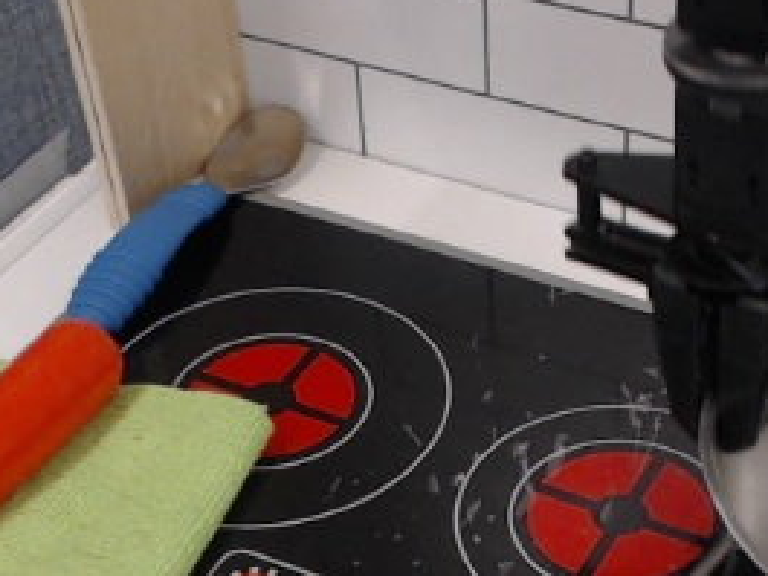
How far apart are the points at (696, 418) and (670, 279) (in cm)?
4.5
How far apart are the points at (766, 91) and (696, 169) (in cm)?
3.4
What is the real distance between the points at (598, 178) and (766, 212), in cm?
5.1
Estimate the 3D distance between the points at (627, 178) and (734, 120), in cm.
4.6
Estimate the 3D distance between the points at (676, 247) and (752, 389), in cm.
4.0
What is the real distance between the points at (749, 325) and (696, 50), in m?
0.070
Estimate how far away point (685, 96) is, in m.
0.403
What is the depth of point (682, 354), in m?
0.449
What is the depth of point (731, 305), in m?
0.429
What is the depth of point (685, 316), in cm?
44.0
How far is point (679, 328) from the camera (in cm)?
44.4
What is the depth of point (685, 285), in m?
0.435
